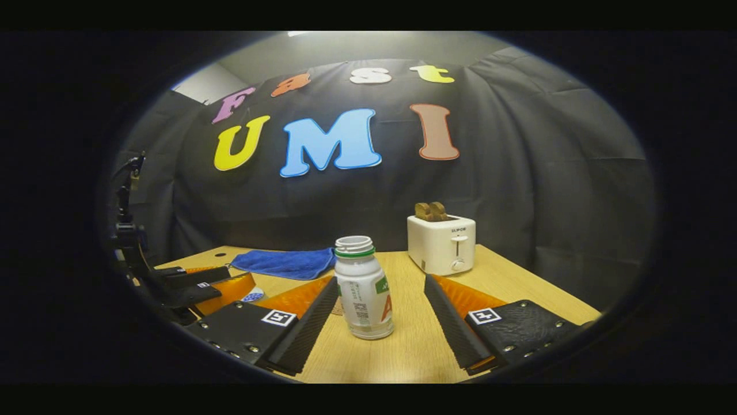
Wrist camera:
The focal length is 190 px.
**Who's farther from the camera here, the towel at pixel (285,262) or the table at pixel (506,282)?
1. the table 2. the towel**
2

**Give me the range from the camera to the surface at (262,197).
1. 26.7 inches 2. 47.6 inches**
1

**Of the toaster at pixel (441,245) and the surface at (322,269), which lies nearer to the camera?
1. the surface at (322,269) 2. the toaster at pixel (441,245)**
2

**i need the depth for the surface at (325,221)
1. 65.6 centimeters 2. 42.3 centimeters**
1

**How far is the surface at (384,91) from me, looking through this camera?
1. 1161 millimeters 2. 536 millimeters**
2

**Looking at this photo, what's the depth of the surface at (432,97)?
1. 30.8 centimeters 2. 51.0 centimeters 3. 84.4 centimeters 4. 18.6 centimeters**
2

